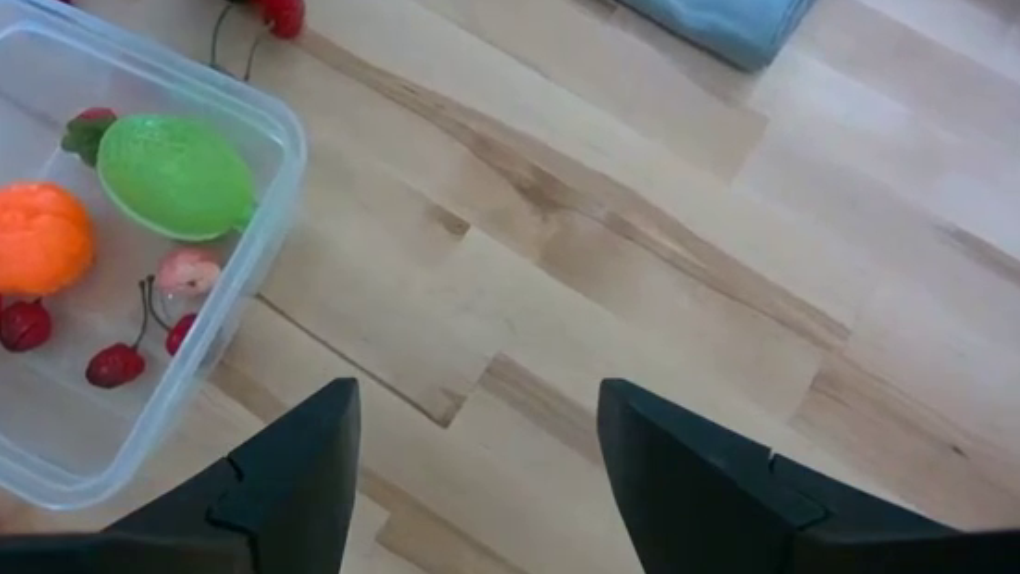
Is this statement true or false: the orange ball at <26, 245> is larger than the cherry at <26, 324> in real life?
True.
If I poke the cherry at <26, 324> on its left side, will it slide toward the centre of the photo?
Yes.
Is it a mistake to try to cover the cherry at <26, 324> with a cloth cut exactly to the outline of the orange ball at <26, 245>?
No.
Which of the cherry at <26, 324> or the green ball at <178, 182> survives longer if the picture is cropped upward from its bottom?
The green ball.
